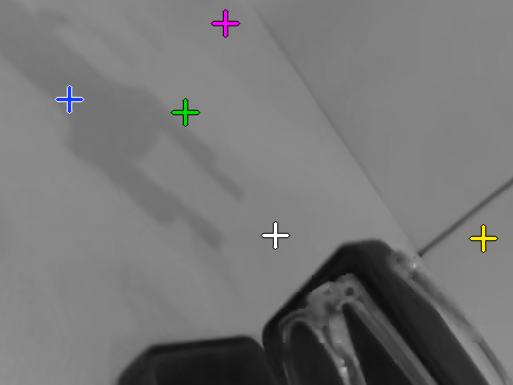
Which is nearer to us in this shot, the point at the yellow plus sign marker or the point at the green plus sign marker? The point at the green plus sign marker.
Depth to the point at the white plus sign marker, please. 15.1 inches.
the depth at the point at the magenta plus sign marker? 24.0 inches.
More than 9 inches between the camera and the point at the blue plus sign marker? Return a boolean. True
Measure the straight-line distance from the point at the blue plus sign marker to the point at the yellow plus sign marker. 13.2 inches.
